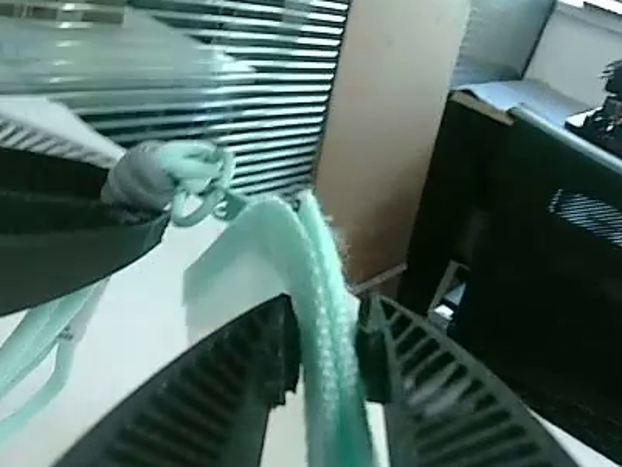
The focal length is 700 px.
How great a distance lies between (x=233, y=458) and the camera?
0.316 ft

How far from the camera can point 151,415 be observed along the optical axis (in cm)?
9.8

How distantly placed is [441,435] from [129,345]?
445 millimetres

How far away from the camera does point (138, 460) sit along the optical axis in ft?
0.301

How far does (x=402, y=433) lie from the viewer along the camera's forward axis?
0.323ft

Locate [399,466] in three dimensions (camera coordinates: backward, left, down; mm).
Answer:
(-97, -12, 32)

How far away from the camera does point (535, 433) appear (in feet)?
0.312

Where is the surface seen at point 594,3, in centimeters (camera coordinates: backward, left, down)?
(-237.0, -99.7, -80.7)

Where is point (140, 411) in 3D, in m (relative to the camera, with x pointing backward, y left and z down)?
(-0.099, 0.023, 0.024)

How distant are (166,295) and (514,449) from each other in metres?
0.510

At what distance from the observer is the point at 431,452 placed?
0.303 feet

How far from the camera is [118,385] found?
47.5 centimetres

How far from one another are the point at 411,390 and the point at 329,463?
0.021 m

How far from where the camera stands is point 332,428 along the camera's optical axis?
11.8 cm

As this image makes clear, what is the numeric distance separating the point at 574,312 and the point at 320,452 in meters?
0.864

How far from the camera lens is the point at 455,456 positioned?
91mm
